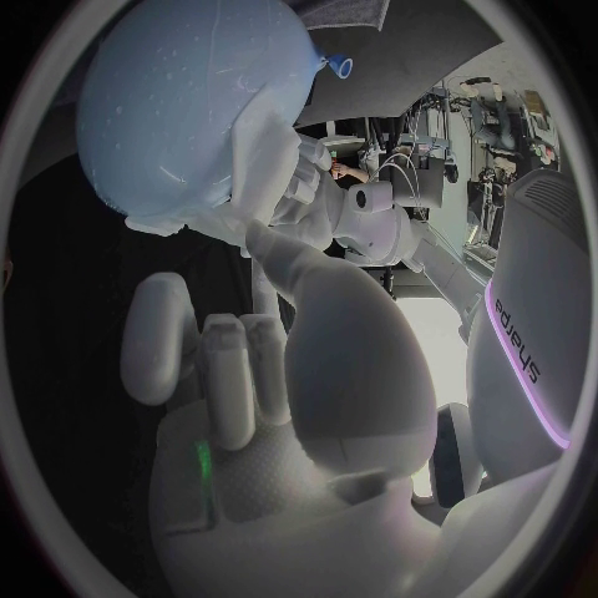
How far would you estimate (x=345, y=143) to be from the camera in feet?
3.935

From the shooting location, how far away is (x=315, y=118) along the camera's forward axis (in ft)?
1.447

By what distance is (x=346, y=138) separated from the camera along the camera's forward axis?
1.159 m
